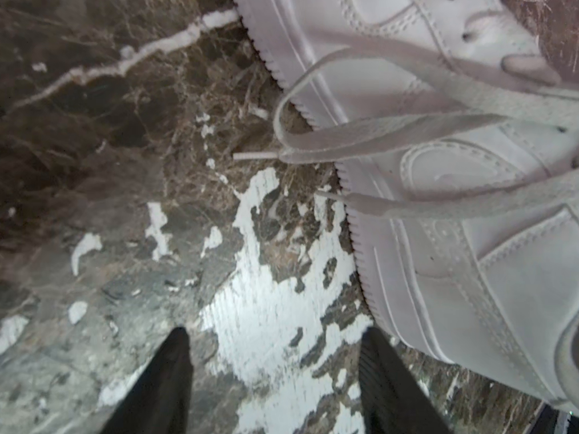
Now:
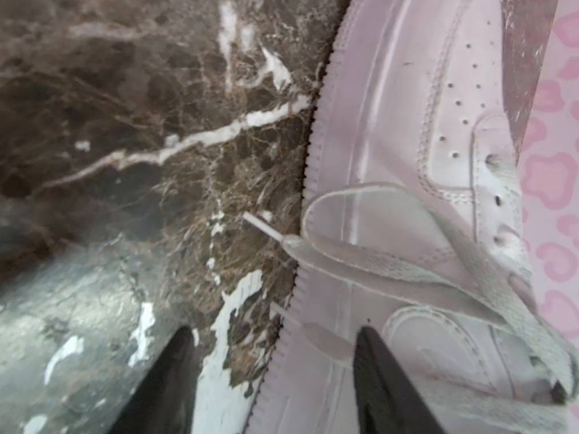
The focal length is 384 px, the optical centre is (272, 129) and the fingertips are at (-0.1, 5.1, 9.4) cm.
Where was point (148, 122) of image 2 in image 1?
[96, 38]
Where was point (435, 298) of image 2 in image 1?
[426, 133]
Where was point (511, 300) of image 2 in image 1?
[497, 96]
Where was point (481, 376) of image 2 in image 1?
[504, 174]
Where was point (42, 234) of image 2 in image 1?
[28, 147]
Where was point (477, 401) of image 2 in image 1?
[507, 198]
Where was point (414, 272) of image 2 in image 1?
[394, 122]
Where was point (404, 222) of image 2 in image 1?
[368, 79]
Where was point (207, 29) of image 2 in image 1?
out of view
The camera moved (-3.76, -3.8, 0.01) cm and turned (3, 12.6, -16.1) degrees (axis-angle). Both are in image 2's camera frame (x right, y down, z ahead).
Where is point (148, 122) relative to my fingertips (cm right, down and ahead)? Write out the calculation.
Same point in image 1: (96, 38)
Lens distortion: small
Without the rotation = (96, 38) rotated by (-3, -12.6, 16.1) degrees = (21, -14)
Shift in y = -14 - 122 = -136 px
Pixels from centre = -14 - 129 = -143 px
Depth = (focal length * move down - pixels from centre * move ahead) / shift = (384 * (-3.8) - (-143) * 0.01) / (-136) = (-1459.2 - (-1.43)) / (-136) = -1457.77 / (-136) = 10.7 cm
Right of the camera = (x - centre x) * depth / focal length = (148 - 272) * 10.7 / 384 = -3.5 cm
Down from the camera = (y - centre y) * depth / focal length = (122 - 129) * 10.7 / 384 = -0.2 cm
From the fingertips = (right, down, depth) - fingertips = (-3.5, -0.2, 10.7) - (-0.1, 5.1, 9.4) = (-3.4, -5.3, 1.3) cm
Between the fingers? no
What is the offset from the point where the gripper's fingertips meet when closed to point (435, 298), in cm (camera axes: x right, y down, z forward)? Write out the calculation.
Same point in image 1: (426, 133)
Lens distortion: small, but non-square pixels can throw off triangulation
Depth by eye ≈ 13.2 cm
Right of the camera ≈ 5.6 cm
Down from the camera ≈ 5.4 cm
From the fingertips = (right, down, depth) - fingertips = (5.6, 5.4, 13.2) - (-0.1, 5.1, 9.4) = (5.7, 0.3, 3.8) cm
Between the fingers? no
